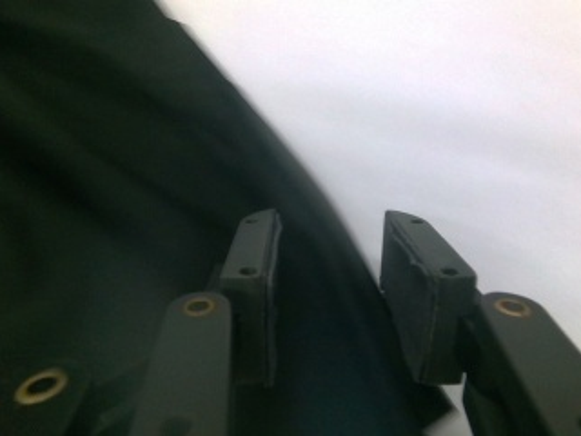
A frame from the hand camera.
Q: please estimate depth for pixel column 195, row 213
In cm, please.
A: 16.6 cm or so.
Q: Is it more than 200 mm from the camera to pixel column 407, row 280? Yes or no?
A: No
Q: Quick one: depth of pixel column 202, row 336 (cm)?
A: Estimated at 6.2 cm.
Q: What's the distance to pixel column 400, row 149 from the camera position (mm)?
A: Estimated at 156 mm.
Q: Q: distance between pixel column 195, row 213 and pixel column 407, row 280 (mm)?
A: Close to 106 mm.
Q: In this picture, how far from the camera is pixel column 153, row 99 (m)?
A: 0.175 m or so.
